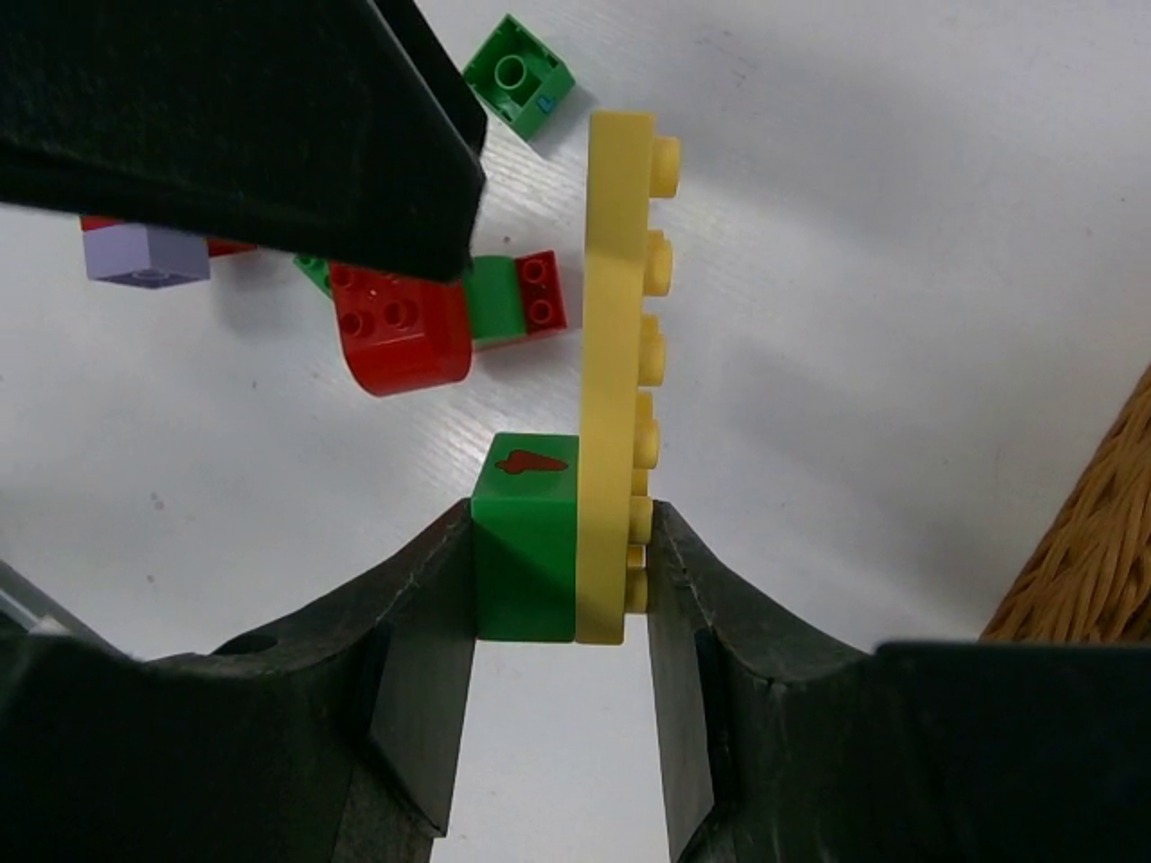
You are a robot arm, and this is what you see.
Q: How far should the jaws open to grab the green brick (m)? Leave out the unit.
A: 0.018
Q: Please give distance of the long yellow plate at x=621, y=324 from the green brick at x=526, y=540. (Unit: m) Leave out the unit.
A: 0.043
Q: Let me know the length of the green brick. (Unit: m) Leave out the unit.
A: 0.043
